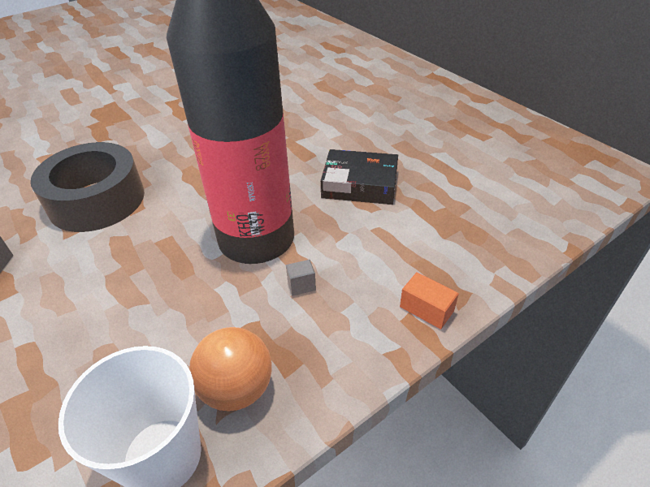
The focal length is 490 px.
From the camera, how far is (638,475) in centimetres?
113.8

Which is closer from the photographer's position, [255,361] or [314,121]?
[255,361]

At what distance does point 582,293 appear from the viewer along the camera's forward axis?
82.4 cm

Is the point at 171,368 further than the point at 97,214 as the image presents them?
No

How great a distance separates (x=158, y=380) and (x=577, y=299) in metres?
0.73

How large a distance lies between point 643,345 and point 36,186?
4.995ft

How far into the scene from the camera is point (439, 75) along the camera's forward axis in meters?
0.83

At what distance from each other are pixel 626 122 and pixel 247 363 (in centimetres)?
58.2

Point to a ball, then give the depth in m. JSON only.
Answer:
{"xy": [231, 368], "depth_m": 0.372}

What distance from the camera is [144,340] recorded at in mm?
465

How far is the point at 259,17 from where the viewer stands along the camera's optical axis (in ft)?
1.25

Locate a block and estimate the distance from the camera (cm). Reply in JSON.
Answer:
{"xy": [428, 299], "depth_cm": 45.4}

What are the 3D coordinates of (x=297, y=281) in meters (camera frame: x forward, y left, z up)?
(0.484, 0.027, -0.037)

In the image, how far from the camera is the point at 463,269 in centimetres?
52.0

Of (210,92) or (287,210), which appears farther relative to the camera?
(287,210)

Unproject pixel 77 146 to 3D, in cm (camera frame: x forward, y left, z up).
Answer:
(61.7, 31.1, 12.2)

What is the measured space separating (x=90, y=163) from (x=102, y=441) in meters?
0.39

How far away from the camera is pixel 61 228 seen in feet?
1.90

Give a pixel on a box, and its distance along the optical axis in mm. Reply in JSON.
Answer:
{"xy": [359, 176], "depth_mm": 592}

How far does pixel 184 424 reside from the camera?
314mm
